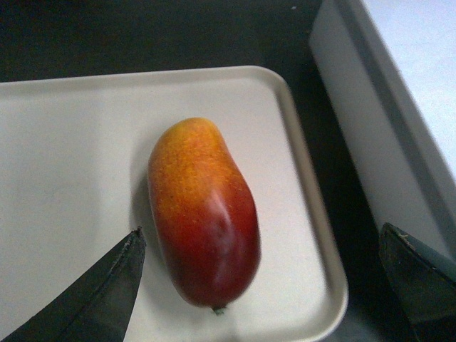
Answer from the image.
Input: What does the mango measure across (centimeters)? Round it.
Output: 6
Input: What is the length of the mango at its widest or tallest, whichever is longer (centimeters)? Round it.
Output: 11
